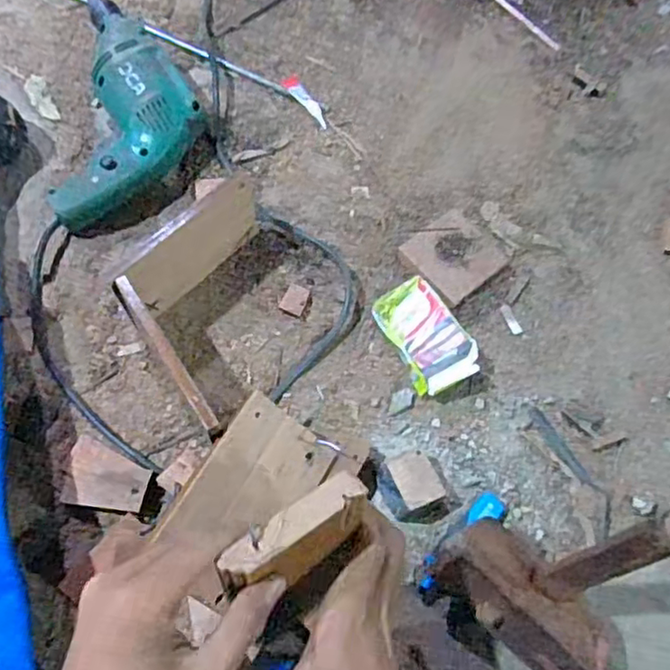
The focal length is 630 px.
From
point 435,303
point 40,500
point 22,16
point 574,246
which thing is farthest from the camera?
point 22,16

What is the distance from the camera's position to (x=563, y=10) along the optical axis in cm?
81.8

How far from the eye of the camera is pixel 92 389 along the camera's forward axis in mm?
554

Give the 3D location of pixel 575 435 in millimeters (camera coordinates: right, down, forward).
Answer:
(214, 90, 561)

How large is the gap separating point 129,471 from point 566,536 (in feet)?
1.189

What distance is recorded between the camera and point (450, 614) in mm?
493

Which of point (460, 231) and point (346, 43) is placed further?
point (346, 43)

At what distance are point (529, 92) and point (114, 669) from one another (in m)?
0.706

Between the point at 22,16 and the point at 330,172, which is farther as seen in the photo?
the point at 22,16

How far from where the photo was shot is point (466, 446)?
0.545 m

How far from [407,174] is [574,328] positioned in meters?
0.231

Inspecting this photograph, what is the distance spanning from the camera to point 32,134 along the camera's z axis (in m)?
0.674

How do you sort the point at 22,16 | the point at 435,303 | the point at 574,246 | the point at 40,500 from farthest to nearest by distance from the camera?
the point at 22,16
the point at 574,246
the point at 435,303
the point at 40,500

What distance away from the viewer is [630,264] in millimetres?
651

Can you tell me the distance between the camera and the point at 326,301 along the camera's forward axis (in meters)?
0.606

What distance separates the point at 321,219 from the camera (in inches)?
25.47

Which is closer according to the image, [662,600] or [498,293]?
[662,600]

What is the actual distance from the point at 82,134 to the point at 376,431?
0.442 meters

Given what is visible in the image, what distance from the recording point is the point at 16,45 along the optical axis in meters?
0.732

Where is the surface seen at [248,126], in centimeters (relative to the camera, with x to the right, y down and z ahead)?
(-9.1, -21.9, 68.8)

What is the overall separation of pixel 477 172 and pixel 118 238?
37.6cm

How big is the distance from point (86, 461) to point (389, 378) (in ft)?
0.873

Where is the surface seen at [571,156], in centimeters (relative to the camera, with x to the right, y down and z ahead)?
(25.7, -19.3, 70.6)
